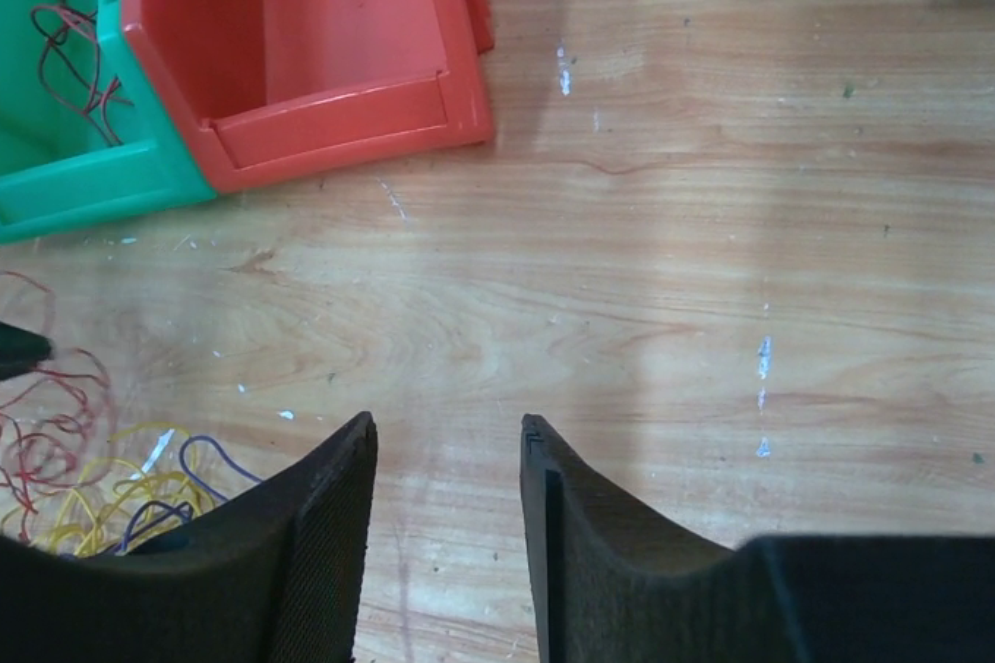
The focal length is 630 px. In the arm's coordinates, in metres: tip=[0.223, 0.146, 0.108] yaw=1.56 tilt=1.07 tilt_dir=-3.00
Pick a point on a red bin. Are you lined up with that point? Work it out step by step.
Red bin: at (277, 123)
Where the gripper would land if it went straight down: (527, 442)
Gap right in the picture ≈ -0.087 m
Gap up in the picture ≈ 0.119 m
Picture right, in the arm's axes = (cos(yaw), sin(yaw)) = (cos(1.56), sin(1.56)) = (0.011, 1.000)
Picture up, in the arm's axes = (-sin(yaw), cos(yaw)) = (-1.000, 0.011)
Move = gap right × picture right + gap up × picture up = -0.087 × (0.011, 1.000) + 0.119 × (-1.000, 0.011) = (-0.120, -0.086) m
New position = tip + move = (0.223, 0.146) + (-0.120, -0.086) = (0.103, 0.060) m
Length of the move = √((-0.120)² + (-0.086)²) = 0.148 m
Lined up (within 0.02 m)? 0.148 ≥ 0.02, so no
